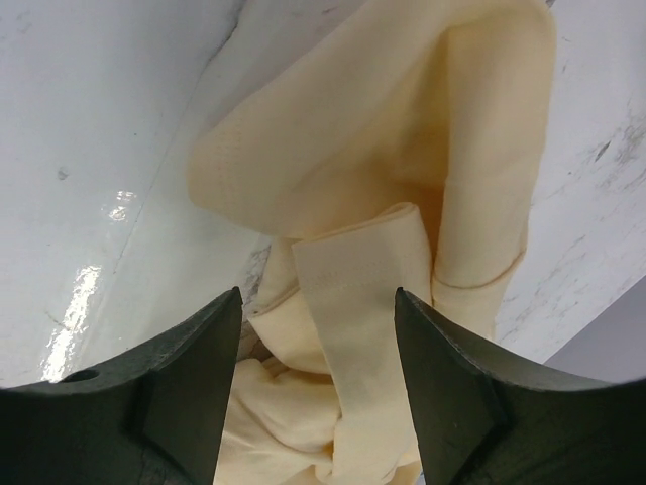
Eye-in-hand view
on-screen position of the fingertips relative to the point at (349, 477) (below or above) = above
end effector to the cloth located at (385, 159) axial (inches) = 1.7
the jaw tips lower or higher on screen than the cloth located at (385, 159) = lower
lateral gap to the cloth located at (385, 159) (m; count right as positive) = 0.027
